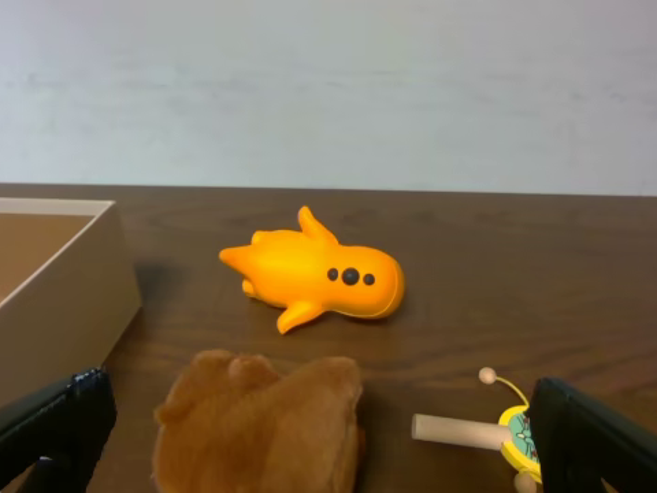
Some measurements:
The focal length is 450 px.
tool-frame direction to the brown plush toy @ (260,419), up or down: Down.
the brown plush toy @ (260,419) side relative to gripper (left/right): Left.
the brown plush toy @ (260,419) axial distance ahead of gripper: 83 mm.
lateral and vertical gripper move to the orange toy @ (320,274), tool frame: 1 mm right, 92 mm down.
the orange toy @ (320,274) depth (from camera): 344 mm.
